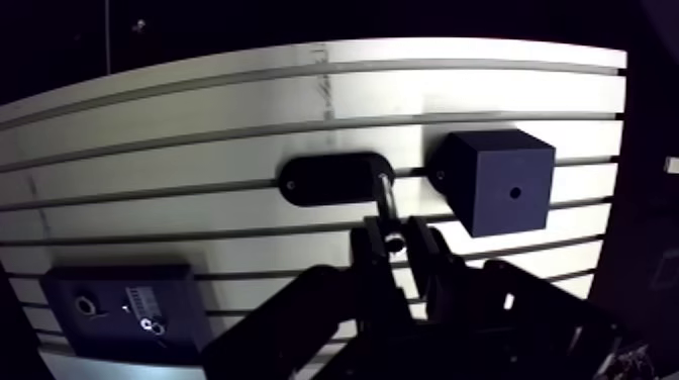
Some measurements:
- Guess how far the dark cube-shaped block is from the lens. Roughly is fine.
- 29 cm
- Checking: how far is pixel column 184, row 312 from my camera right now? Roughly is fine.
- 41 cm
- From where this photo was taken, how far away is the low oval holder? Roughly is fine.
- 34 cm
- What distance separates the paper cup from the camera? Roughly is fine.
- I don't see a paper cup.
